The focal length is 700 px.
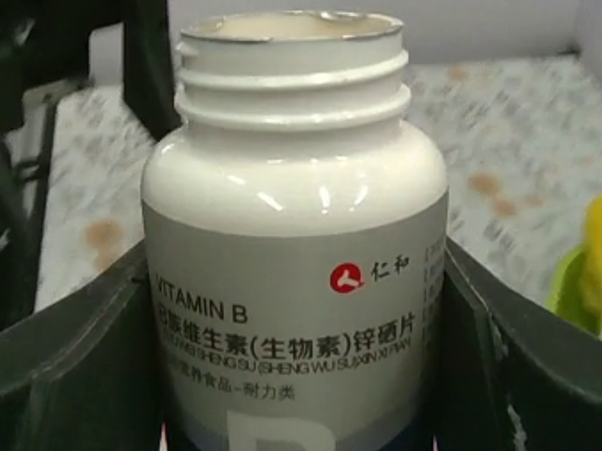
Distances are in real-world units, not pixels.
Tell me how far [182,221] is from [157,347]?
33mm

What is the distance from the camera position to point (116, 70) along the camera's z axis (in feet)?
2.899

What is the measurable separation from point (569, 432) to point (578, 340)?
26 mm

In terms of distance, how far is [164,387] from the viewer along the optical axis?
0.120 m

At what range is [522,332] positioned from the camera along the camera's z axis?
93 millimetres

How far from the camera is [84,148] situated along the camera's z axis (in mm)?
768

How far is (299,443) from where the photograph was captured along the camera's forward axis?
0.350 feet

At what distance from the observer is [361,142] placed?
3.84 inches

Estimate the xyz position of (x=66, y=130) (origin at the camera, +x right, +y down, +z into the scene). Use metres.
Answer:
(-0.265, -0.108, 0.786)

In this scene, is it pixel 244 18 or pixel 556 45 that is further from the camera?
pixel 556 45

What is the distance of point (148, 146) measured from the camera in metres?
0.776

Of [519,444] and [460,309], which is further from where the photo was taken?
[460,309]

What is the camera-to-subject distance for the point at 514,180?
30.39 inches

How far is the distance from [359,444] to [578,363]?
4.0 cm

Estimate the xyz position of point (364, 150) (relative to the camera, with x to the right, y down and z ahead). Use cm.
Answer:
(0.9, -1.1, 9.8)

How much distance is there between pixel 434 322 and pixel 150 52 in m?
0.288

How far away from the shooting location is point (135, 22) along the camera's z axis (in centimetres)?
35.8

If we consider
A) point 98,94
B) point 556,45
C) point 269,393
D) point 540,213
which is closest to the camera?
point 269,393

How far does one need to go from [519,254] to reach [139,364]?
628 millimetres

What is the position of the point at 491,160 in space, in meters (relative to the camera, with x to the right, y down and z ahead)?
(0.218, -0.075, 0.796)

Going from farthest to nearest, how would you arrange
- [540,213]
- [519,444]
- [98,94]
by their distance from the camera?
[98,94]
[540,213]
[519,444]

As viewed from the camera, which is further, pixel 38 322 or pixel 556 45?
pixel 556 45
